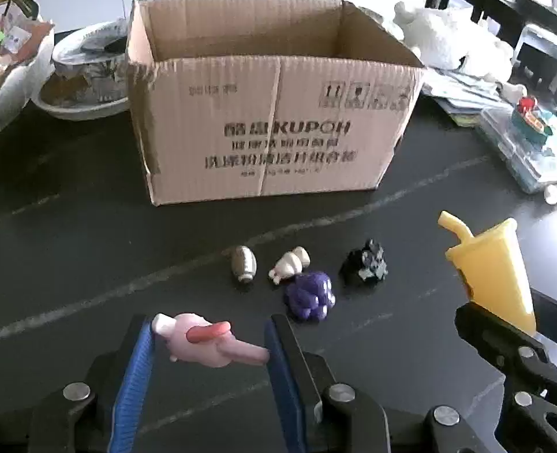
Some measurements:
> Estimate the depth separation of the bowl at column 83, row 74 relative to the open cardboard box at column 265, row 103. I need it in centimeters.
10.4 centimeters.
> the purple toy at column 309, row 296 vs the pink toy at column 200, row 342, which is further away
The purple toy.
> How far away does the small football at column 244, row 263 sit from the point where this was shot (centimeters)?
28.1 centimeters.
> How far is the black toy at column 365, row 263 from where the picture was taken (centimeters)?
29.4 centimeters.
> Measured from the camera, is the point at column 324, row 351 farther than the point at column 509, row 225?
Yes.
